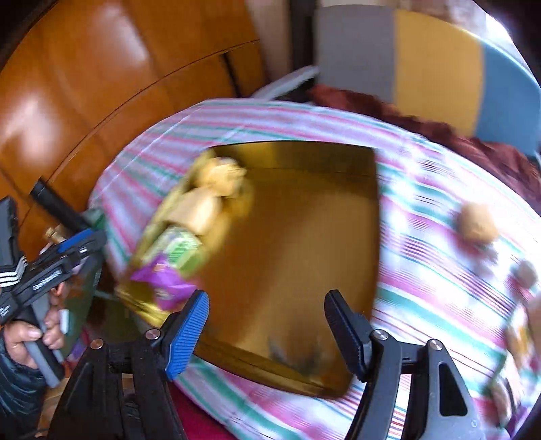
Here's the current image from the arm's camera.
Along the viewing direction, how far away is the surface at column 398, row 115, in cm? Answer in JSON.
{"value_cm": 34.9}
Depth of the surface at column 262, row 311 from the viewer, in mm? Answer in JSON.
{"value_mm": 209}
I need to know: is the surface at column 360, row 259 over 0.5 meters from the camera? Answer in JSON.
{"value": false}
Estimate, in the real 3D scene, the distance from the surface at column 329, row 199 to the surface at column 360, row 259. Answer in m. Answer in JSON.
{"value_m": 0.093}
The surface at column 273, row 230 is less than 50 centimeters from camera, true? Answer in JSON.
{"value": true}
